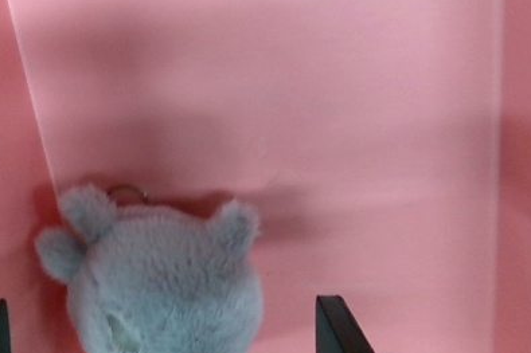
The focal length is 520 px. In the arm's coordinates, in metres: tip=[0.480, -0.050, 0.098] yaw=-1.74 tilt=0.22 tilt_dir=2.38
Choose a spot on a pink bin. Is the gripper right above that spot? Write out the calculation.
Pink bin: pixel (335, 8)
Going straight down, the gripper lands at: (197, 178)
Error right in the image ≈ 0.062 m
Error up in the image ≈ 0.084 m
Image right, in the arm's axes = (cos(yaw), sin(yaw)) = (cos(-1.74), sin(-1.74)) = (-0.168, -0.986)
Image up, in the arm's axes = (-sin(yaw), cos(yaw)) = (0.986, -0.168)
Move = error right * image right + error up * image up = 0.062 * (-0.168, -0.986) + 0.084 * (0.986, -0.168) = (0.072, -0.075) m
Goal = tip + move = (0.480, -0.050) + (0.072, -0.075) = (0.552, -0.125) m
Distance to move = sqrt(0.072^2 + (-0.075)^2) = 0.104 m
Lined up (within 0.02 m)? 0.104 >= 0.02, so no
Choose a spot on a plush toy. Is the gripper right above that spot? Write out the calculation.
Plush toy: pixel (164, 295)
Going straight down, the gripper lands at: (197, 178)
Error right in the image ≈ -0.008 m
Error up in the image ≈ -0.026 m
Image right, in the arm's axes = (cos(yaw), sin(yaw)) = (cos(-1.74), sin(-1.74)) = (-0.168, -0.986)
Image up, in the arm's axes = (-sin(yaw), cos(yaw)) = (0.986, -0.168)
Move = error right * image right + error up * image up = -0.008 * (-0.168, -0.986) + (-0.026) * (0.986, -0.168) = (-0.024, 0.012) m
Goal = tip + move = (0.480, -0.050) + (-0.024, 0.012) = (0.456, -0.038) m
Distance to move = sqrt((-0.024)^2 + 0.012^2) = 0.027 m
Lined up (within 0.02 m)? 0.027 >= 0.02, so no
